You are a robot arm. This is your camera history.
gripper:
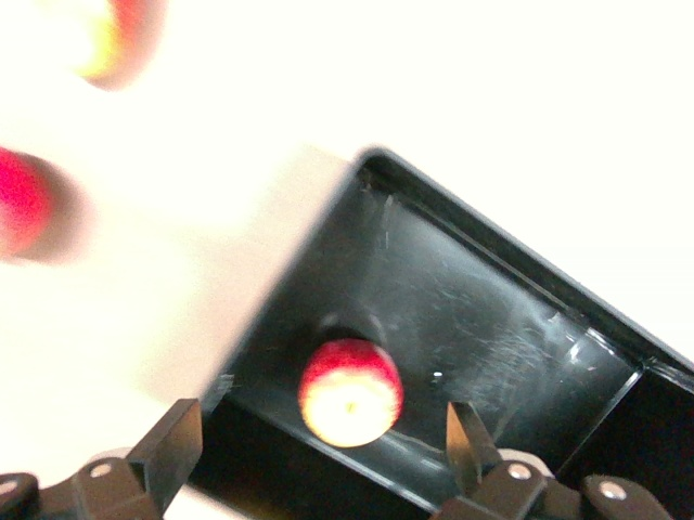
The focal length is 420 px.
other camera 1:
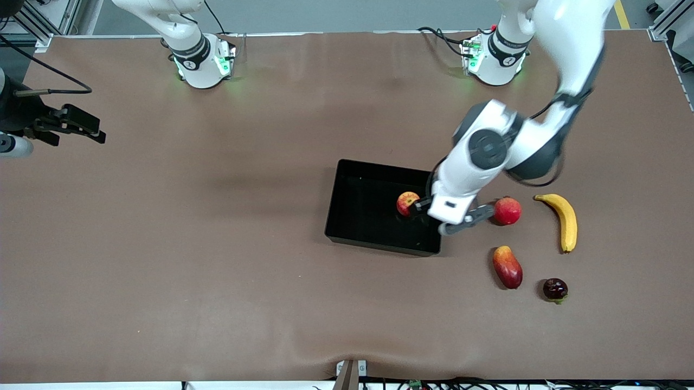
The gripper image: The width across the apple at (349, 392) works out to 0.07m.
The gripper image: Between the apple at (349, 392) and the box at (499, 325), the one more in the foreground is the apple.
